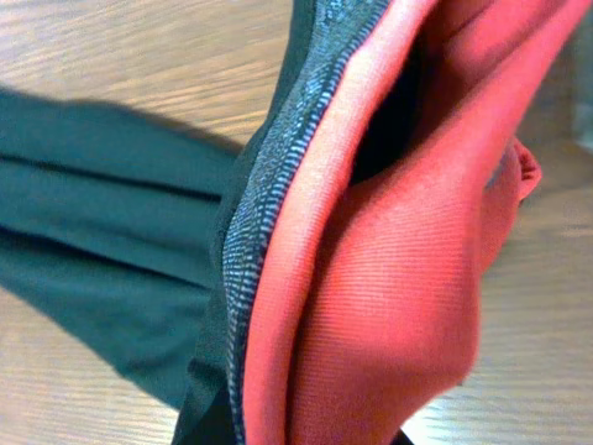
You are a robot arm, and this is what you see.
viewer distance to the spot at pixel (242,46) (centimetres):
25.3
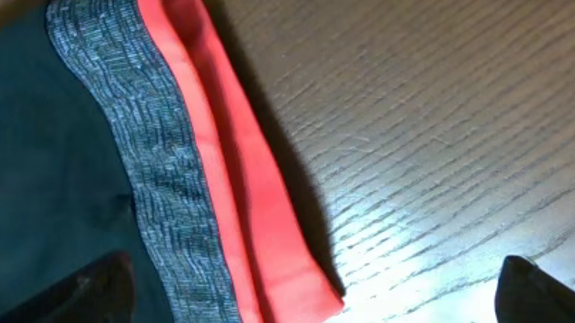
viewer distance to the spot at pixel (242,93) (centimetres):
19.1
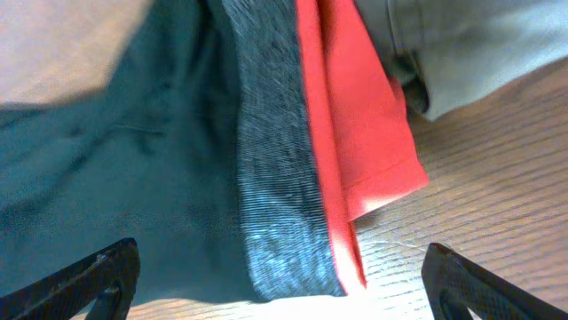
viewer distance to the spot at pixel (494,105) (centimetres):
13.2
